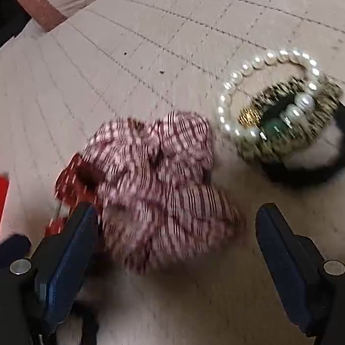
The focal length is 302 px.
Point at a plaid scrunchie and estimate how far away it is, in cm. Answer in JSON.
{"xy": [162, 182], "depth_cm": 14.4}
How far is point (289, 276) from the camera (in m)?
0.069
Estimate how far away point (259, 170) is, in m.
0.156
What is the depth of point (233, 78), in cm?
19.2
